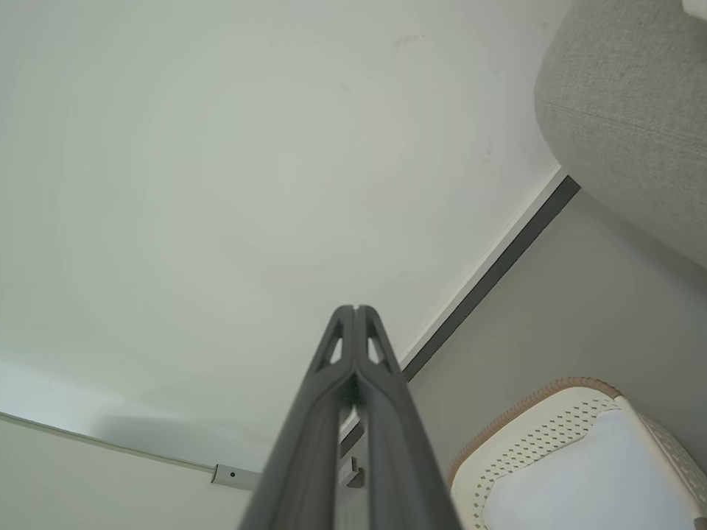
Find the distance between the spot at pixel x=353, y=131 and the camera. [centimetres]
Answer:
62.6cm
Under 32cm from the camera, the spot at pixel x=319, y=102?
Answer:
no
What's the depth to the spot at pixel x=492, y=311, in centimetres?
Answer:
77.4cm
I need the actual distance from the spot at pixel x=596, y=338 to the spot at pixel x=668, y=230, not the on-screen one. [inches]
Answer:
12.8in
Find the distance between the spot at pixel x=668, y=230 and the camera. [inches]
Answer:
10.7in
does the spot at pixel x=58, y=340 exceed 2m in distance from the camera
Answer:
no
